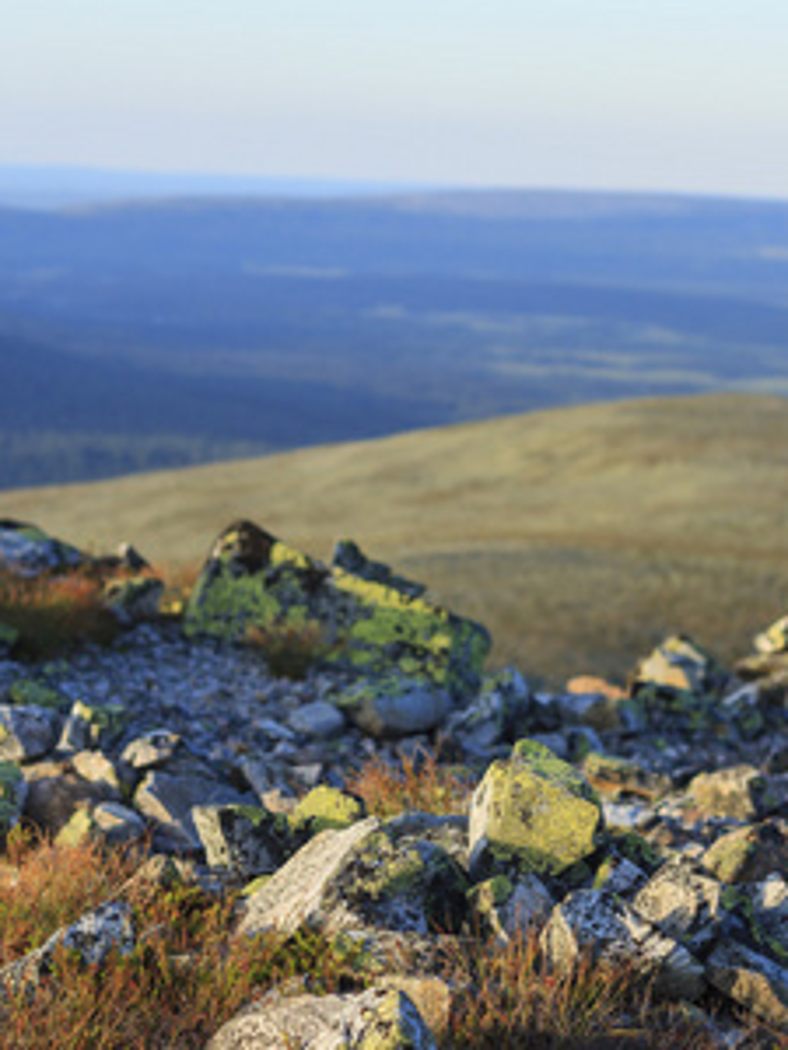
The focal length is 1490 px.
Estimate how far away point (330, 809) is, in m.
7.344
